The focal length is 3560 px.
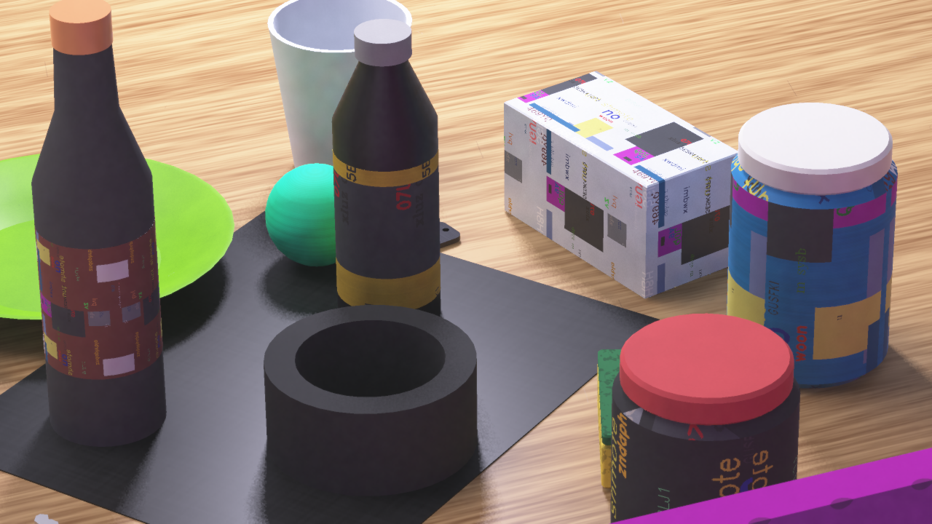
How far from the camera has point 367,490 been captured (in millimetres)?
1765

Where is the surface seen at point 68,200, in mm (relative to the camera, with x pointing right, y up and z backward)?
(-195, 30, -1743)

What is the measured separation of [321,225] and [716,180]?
0.216 metres

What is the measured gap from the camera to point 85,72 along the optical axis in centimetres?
172.3

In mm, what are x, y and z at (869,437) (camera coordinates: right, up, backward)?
(205, -89, -1812)

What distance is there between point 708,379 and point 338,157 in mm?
296

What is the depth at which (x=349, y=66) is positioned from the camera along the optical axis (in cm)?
200.1

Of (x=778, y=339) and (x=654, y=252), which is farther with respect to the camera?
(x=654, y=252)

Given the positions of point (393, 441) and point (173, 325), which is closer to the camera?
point (393, 441)

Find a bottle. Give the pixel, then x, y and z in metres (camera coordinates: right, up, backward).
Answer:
(96,246), at (-0.182, 0.008, -1.753)

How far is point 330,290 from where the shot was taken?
1.947 meters

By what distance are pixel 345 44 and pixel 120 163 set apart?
354 millimetres

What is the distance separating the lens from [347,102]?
1.854 m

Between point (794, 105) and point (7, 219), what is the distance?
0.462 metres

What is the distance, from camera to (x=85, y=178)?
1739 millimetres

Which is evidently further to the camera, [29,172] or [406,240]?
[29,172]

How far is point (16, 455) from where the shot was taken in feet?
5.914

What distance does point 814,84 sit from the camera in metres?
2.164

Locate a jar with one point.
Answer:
[815, 236]
